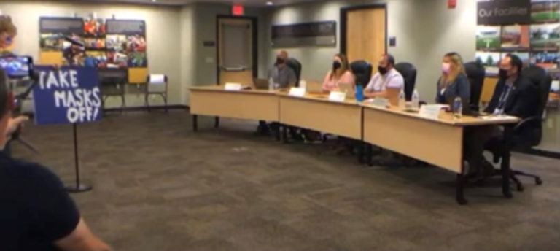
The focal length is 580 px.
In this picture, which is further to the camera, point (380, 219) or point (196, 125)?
point (196, 125)

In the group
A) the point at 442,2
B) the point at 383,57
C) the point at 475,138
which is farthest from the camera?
the point at 442,2

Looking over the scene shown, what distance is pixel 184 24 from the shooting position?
1232 centimetres

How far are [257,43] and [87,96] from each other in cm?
834

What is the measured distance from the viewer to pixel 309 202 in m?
4.61

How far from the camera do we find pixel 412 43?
29.1ft

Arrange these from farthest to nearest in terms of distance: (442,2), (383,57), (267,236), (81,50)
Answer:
(81,50) > (442,2) > (383,57) > (267,236)

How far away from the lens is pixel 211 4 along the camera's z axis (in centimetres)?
1205

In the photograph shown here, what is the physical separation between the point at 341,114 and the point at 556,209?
8.14ft

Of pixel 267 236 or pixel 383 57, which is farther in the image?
pixel 383 57

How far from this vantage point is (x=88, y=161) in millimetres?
6371

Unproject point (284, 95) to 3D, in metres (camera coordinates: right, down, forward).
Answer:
(0.06, -0.38, 7.36)

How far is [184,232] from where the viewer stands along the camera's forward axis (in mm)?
3863

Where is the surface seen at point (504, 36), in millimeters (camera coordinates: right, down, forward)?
(2758, -1095, 7105)

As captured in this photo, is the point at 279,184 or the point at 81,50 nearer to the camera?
the point at 279,184

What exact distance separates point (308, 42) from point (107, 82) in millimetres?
3986

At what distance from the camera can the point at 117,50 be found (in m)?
11.6

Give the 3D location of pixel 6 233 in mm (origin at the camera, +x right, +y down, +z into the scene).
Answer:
(-559, 221, 1183)

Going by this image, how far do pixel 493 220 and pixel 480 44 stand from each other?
13.0 feet

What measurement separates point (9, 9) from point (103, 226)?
26.9 ft

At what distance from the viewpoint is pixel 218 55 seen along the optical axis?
12.5 metres

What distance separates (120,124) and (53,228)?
29.0ft

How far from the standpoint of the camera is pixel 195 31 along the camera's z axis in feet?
39.3
